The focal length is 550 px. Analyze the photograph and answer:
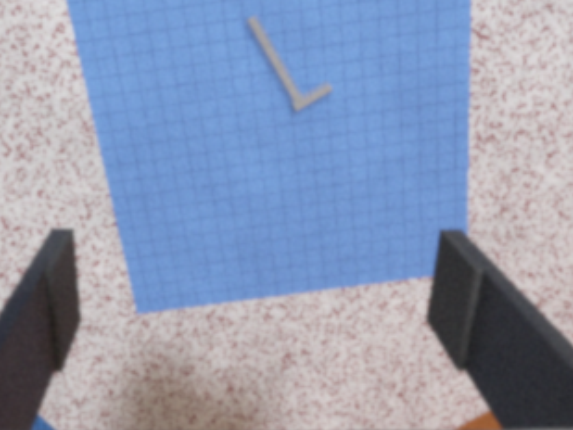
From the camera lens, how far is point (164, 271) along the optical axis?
42.1 cm

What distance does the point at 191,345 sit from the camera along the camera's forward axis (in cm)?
45.4

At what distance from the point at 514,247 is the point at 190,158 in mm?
258

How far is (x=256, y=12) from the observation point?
0.35 meters

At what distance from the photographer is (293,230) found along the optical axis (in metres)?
0.42

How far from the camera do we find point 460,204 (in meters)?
0.43

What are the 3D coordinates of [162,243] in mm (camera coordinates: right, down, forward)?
(-94, 22, 411)

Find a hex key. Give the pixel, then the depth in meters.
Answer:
[282, 69], 0.360 meters

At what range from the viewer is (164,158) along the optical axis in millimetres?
383

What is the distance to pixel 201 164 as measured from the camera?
15.28 inches

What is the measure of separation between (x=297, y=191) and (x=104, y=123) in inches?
5.75

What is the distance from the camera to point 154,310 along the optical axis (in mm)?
434

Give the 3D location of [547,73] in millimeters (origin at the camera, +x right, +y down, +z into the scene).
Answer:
(177, -98, 395)
